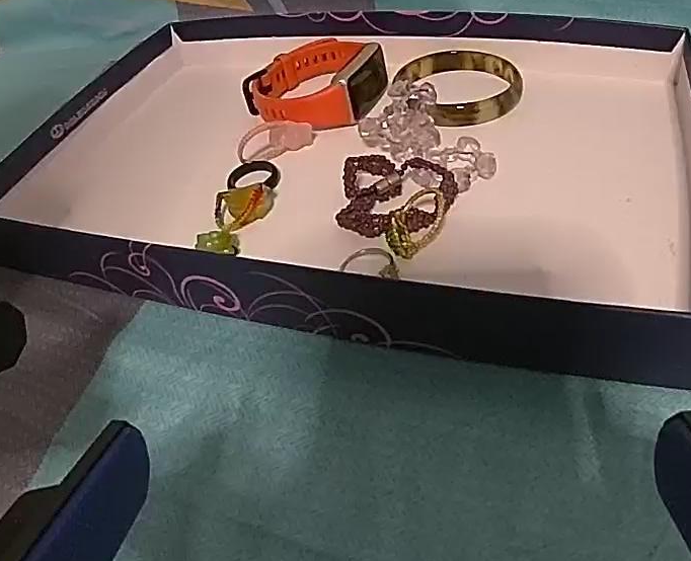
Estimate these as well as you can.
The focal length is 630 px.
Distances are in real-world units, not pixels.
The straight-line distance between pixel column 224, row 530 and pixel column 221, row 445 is 2.7 cm.
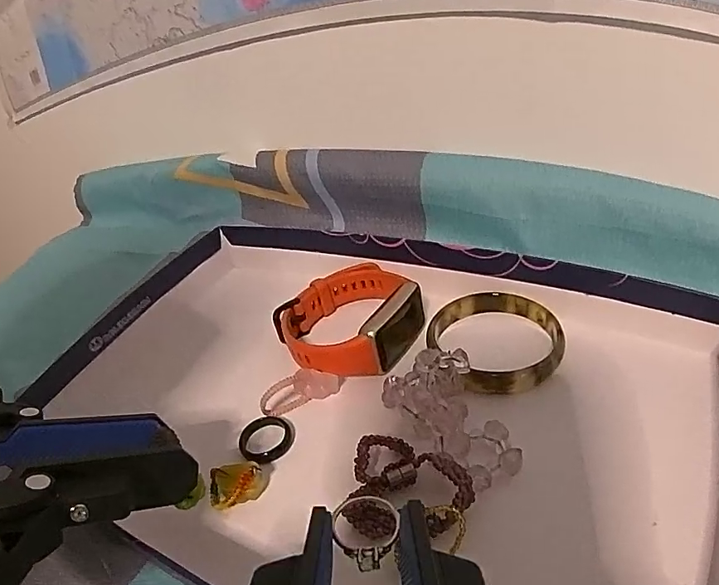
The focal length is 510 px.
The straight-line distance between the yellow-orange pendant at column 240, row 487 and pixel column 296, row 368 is 7.2 cm.
